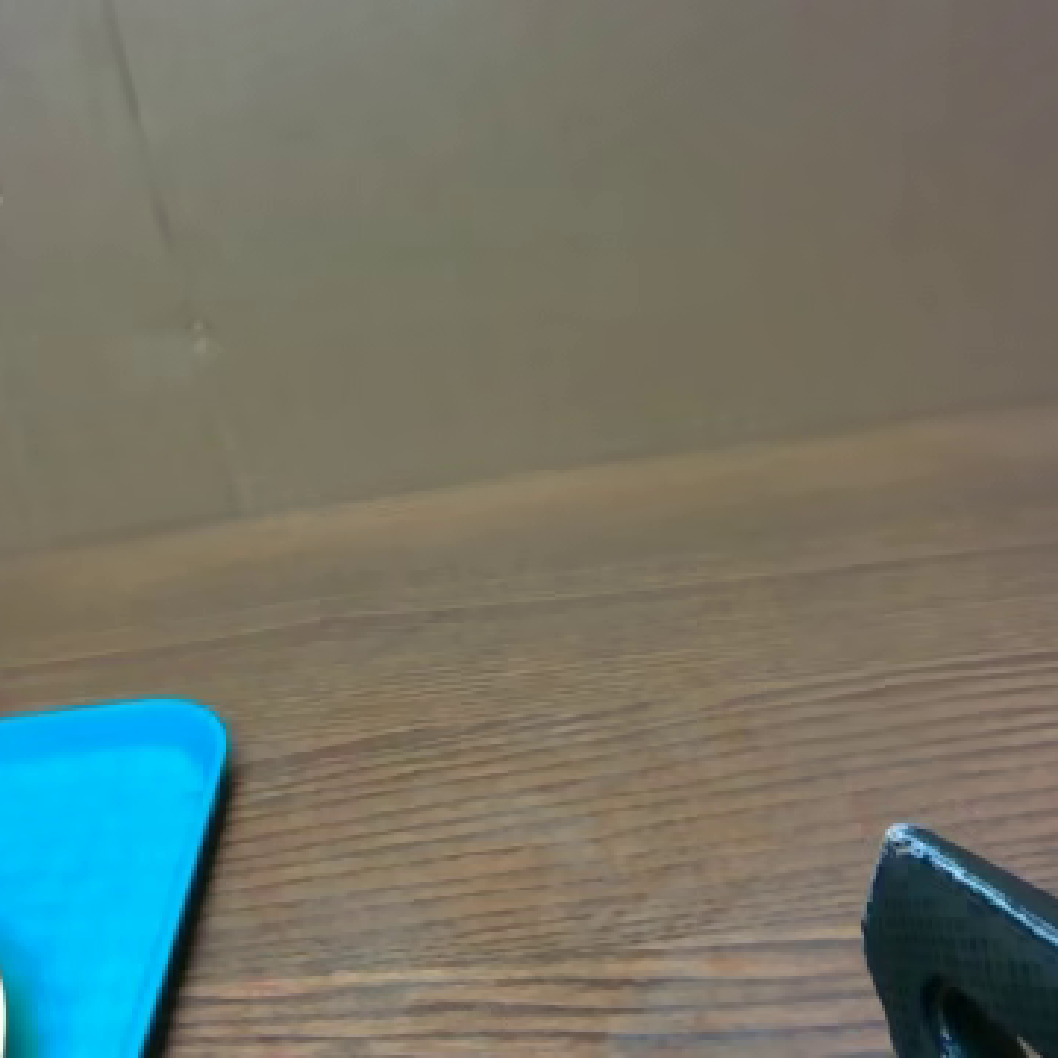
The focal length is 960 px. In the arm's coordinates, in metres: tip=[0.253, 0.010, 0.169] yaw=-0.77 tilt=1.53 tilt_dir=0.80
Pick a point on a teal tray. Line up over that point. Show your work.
Teal tray: at (72, 794)
Going straight down, the gripper lands: below the image
Offset right in the image ≈ -0.179 m
Offset up in the image ≈ 0.243 m
Image right, in the arm's axes = (cos(yaw), sin(yaw)) = (cos(-0.77), sin(-0.77)) = (0.718, -0.696)
Image up, in the arm's axes = (-sin(yaw), cos(yaw)) = (0.696, 0.718)
Move = offset right × image right + offset up × image up = -0.179 × (0.718, -0.696) + 0.243 × (0.696, 0.718) = (0.041, 0.299) m
New position = tip + move = (0.253, 0.010) + (0.041, 0.299) = (0.294, 0.309) m
Distance to move = √(0.041² + 0.299²) = 0.302 m
Lined up to begin with (within 0.02 m)? 0.302 ≥ 0.02, so no
